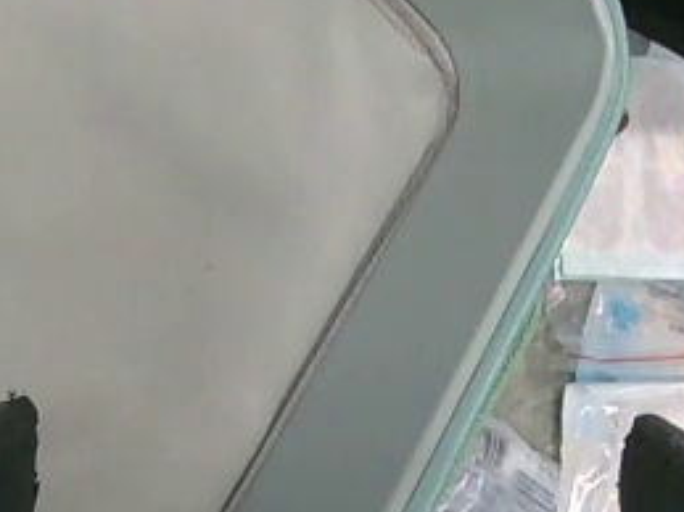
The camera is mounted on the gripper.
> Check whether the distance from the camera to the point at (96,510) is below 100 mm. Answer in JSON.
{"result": false}
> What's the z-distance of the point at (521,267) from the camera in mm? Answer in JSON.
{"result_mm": 278}
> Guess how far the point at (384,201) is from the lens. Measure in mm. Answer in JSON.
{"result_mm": 341}
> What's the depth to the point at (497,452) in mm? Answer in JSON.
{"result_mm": 340}
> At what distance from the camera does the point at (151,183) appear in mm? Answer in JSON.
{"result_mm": 299}
